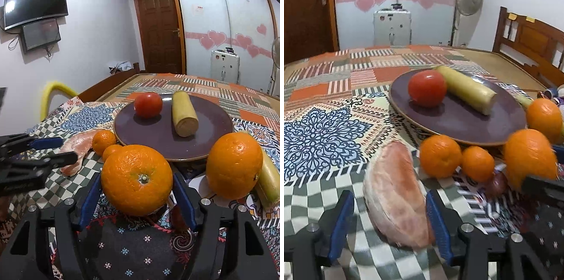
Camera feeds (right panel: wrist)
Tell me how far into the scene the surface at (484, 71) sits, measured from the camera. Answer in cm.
96.4 cm
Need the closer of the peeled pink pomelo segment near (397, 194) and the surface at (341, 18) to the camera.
the peeled pink pomelo segment near (397, 194)
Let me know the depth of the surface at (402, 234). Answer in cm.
10.2 cm
